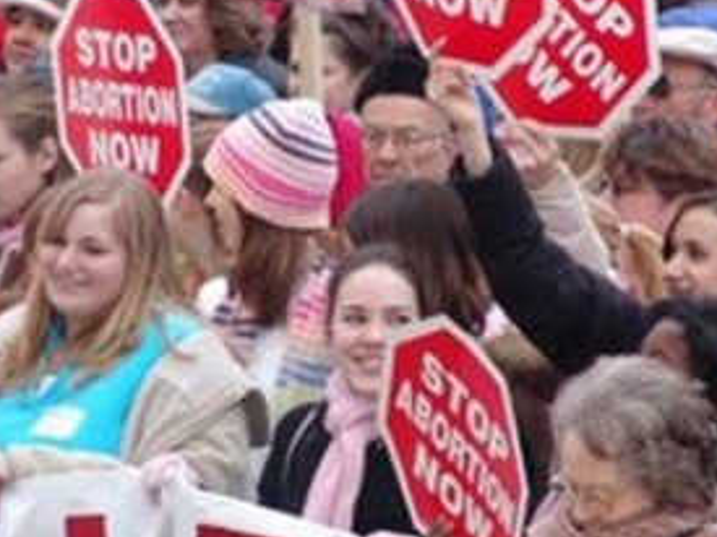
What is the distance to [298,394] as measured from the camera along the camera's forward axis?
66.1ft

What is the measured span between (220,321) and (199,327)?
1288 mm

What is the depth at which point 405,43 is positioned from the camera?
25.2 metres

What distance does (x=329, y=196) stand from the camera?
2165cm

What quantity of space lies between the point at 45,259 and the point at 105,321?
0.18 m

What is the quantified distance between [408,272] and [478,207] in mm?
210

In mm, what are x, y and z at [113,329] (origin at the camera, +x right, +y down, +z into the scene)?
(-503, 126, 19743)

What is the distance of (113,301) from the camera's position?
1980cm

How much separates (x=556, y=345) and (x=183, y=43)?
268 inches

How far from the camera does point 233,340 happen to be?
68.7 feet

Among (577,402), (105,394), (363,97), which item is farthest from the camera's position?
(363,97)

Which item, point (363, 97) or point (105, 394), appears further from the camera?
point (363, 97)

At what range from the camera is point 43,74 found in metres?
24.3

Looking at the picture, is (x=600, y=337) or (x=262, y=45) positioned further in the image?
(x=262, y=45)

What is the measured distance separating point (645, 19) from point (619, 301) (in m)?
1.55

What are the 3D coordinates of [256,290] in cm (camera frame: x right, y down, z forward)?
(-22, 5, 2102)

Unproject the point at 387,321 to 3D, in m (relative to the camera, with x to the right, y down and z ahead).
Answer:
(0.06, 0.10, 18.82)

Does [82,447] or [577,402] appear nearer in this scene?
[577,402]

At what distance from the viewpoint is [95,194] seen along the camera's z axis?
19.8 m

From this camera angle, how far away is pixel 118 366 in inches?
777

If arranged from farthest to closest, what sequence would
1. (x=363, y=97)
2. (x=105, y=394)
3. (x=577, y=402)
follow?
(x=363, y=97) > (x=105, y=394) > (x=577, y=402)

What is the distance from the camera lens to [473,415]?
1806 centimetres

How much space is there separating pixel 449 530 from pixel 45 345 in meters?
2.10
